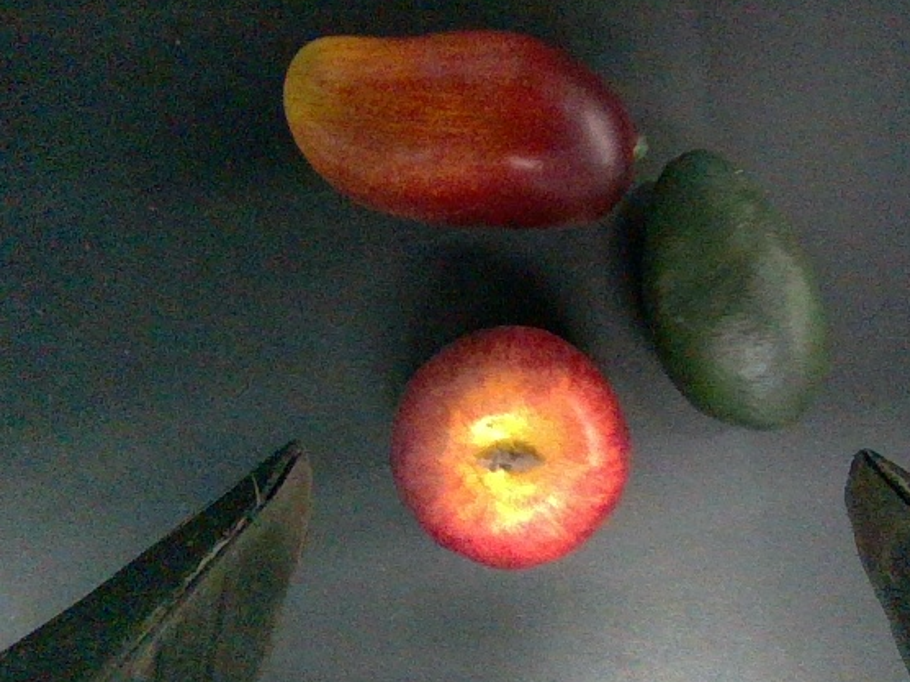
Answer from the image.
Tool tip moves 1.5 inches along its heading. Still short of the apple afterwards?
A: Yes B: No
A: Yes

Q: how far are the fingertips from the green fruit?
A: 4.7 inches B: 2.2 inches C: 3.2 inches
A: 4.7 inches

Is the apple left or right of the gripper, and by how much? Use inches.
left by 0.5 inches

